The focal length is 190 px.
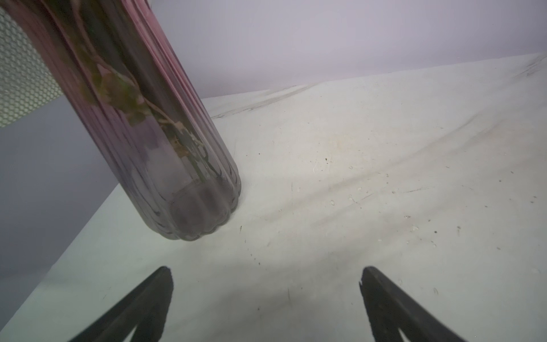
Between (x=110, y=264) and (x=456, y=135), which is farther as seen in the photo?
(x=456, y=135)

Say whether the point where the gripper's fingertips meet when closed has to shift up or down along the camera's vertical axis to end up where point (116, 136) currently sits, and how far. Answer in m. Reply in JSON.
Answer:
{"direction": "up", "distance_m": 0.070}

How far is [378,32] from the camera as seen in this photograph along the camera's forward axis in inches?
14.01

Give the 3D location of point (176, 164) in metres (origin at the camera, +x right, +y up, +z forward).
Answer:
(-0.075, 0.003, 0.156)

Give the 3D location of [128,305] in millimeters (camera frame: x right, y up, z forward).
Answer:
(-46, -42, 63)

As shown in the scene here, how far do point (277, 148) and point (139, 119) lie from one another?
17.5cm

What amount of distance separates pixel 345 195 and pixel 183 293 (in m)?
0.173

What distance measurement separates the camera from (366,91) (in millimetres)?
334

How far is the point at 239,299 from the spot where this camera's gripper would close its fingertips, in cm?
7.8

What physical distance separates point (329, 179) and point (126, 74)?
19.6 centimetres

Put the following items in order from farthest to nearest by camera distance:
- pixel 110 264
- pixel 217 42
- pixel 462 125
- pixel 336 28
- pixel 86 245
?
pixel 217 42
pixel 336 28
pixel 462 125
pixel 86 245
pixel 110 264

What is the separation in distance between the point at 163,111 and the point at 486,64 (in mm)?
491

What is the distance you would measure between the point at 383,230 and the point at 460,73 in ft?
1.089

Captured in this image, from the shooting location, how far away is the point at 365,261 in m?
0.155

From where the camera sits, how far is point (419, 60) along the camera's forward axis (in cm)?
37.9

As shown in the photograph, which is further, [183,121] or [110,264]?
[110,264]

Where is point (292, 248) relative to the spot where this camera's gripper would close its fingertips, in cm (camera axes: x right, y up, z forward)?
(2.1, -1.7, 7.7)

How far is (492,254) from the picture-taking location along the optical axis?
14.2cm

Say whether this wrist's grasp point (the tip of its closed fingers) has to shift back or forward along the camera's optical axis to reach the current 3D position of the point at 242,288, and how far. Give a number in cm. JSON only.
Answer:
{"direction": "forward", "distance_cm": 6.2}

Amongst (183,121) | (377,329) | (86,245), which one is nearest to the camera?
(377,329)

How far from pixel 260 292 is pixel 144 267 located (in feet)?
0.386

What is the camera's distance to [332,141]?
261 mm

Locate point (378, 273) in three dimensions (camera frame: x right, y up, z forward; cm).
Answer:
(4.9, -4.4, 8.6)

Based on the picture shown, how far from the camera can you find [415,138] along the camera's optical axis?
0.236 meters

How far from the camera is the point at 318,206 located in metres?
0.197

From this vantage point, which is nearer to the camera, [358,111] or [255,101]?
[358,111]

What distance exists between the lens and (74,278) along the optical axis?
192 mm
